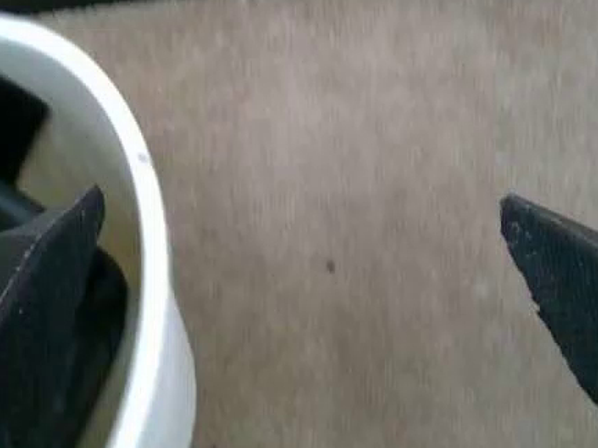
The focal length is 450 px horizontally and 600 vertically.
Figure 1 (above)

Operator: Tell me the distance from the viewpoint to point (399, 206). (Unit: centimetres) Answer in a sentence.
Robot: I'd say 51.5 cm.
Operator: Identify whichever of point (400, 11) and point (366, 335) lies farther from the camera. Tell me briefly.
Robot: Probably point (400, 11).
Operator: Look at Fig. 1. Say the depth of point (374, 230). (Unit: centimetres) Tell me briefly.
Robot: Roughly 50.5 cm.
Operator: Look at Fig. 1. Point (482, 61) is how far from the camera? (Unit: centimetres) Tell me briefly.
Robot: About 57.8 cm.
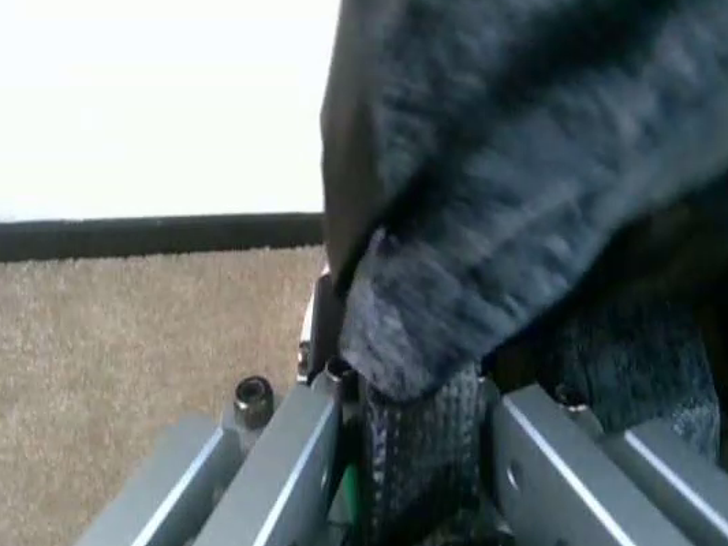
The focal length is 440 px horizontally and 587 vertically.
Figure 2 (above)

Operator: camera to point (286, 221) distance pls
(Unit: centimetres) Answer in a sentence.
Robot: Point (286, 221) sits about 65.4 cm away.
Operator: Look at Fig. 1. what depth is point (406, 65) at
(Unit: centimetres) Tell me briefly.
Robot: Maybe 57.3 cm.
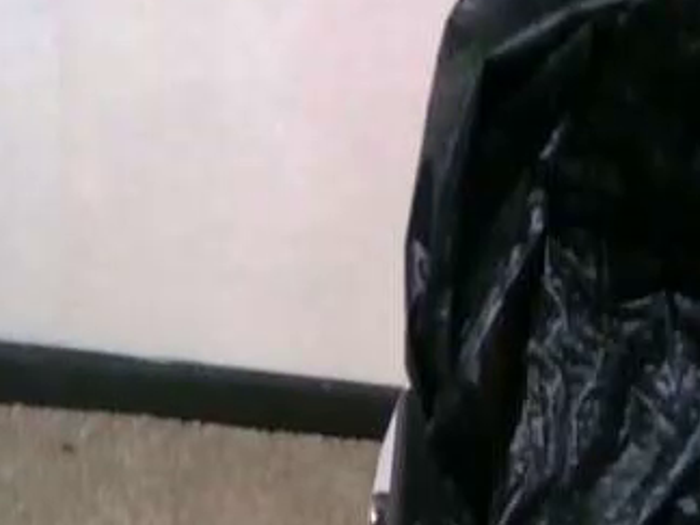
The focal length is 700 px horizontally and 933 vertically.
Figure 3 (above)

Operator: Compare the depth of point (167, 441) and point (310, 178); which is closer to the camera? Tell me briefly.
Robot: point (310, 178)
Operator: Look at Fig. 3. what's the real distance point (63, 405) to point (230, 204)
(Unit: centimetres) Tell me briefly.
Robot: Roughly 21.2 cm.
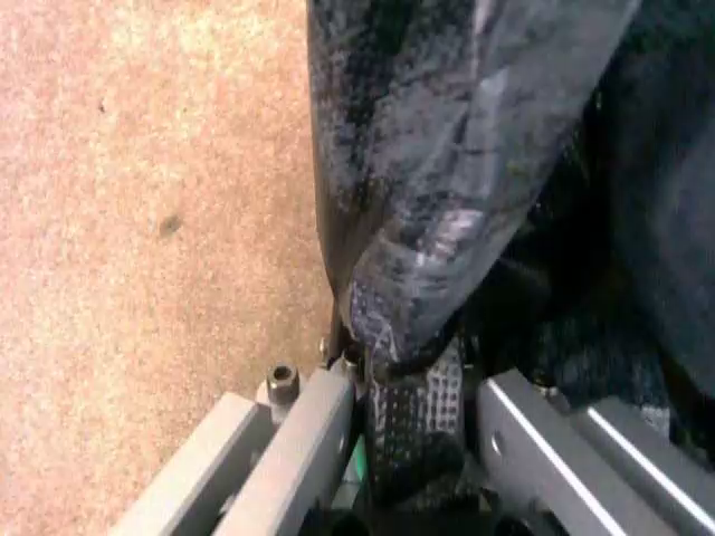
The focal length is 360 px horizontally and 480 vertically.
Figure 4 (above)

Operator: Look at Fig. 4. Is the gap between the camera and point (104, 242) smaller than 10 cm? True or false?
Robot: false
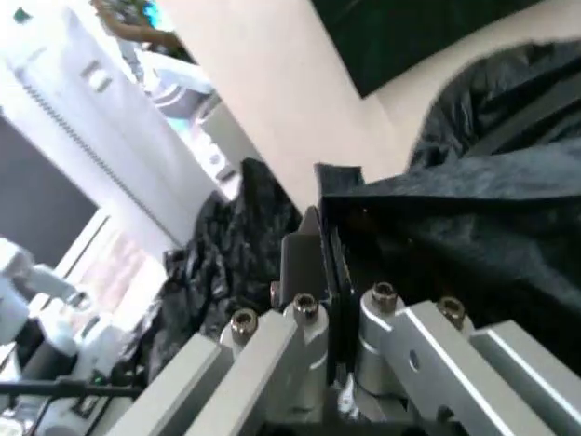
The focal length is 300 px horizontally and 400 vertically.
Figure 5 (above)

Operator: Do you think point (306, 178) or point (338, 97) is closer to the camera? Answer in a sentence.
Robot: The nearer one is point (338, 97).
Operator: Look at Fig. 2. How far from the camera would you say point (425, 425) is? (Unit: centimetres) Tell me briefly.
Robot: About 8.7 cm.
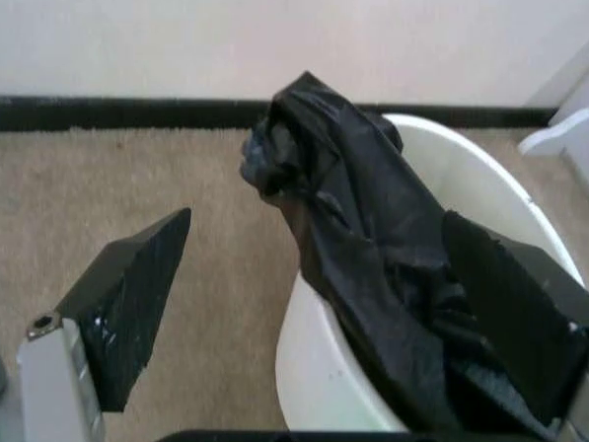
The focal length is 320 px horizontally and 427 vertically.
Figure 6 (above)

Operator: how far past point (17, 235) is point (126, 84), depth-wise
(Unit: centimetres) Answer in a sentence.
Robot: Point (126, 84) is farther by 7.8 cm.
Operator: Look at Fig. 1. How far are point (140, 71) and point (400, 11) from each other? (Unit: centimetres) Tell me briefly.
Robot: approx 34.6 cm
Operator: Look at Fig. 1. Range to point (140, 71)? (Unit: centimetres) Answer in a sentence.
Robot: That's 56.0 cm.
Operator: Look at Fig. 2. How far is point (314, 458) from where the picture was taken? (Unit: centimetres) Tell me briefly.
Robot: Roughly 7.9 cm from the viewpoint.
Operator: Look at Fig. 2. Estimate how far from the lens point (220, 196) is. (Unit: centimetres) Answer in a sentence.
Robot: The depth is 57.7 cm.
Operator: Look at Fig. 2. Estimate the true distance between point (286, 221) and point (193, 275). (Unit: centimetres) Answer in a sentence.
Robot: They're about 14.5 cm apart.
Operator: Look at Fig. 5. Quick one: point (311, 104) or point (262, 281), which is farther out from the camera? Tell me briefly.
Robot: Point (262, 281), I'd say.
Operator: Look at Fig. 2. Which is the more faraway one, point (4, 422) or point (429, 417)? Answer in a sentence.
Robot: Point (4, 422) is the more distant one.
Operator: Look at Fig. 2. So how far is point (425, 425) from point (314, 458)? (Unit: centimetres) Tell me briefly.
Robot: Somewhere around 2.3 cm.
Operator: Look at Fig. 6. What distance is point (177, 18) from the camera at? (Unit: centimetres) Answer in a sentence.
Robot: The camera is 47.7 cm from point (177, 18).
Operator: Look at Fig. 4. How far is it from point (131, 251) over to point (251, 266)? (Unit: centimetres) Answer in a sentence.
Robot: The distance is about 10.2 cm.
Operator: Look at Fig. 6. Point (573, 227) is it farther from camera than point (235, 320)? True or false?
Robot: true
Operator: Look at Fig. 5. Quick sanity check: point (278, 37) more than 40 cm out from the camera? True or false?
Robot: true
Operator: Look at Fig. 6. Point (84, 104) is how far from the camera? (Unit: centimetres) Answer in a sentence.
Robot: It's 52.3 cm away.
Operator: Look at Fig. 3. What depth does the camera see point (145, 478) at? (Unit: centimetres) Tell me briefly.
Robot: Estimated at 59.2 cm.
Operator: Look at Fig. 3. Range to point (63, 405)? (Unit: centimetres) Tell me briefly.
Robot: Estimated at 60.7 cm.
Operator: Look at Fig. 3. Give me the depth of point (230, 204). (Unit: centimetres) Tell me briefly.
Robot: Around 52.5 cm.
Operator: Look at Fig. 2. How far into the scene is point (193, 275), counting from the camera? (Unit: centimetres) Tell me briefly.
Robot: 60.6 cm from the camera.
